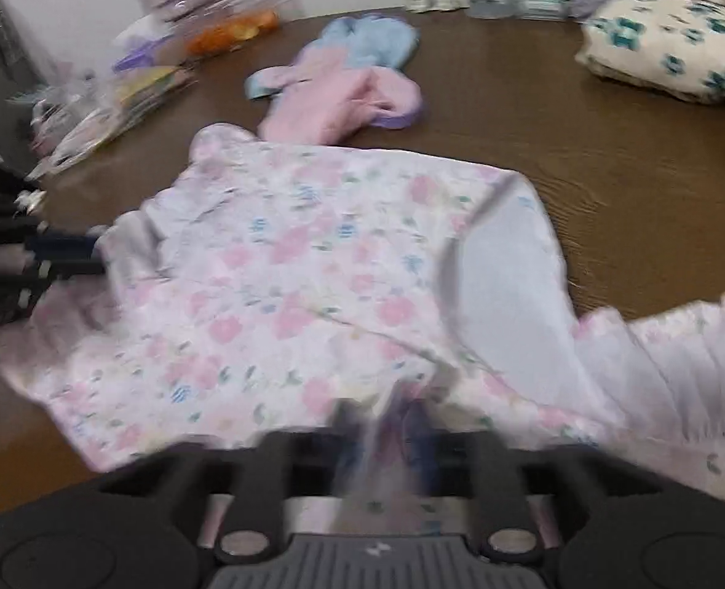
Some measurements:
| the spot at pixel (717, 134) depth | 237 mm. |
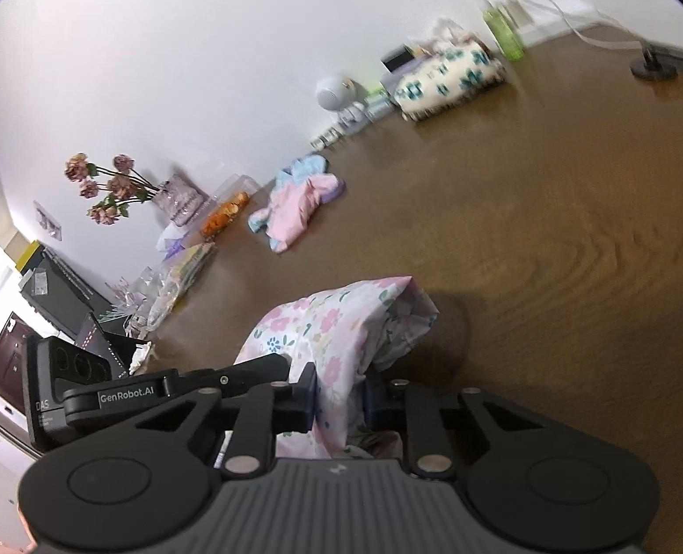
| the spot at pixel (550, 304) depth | 145 mm. |
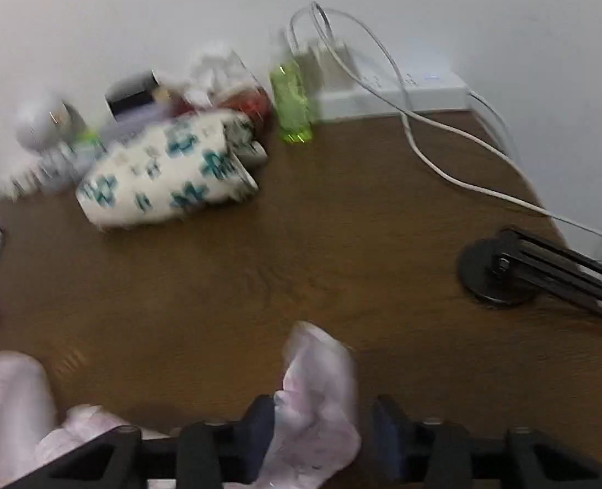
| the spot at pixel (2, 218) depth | 501 mm. |
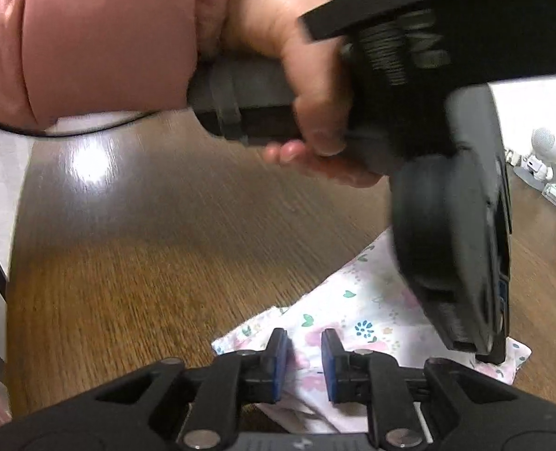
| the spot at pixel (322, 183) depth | 328 mm. |
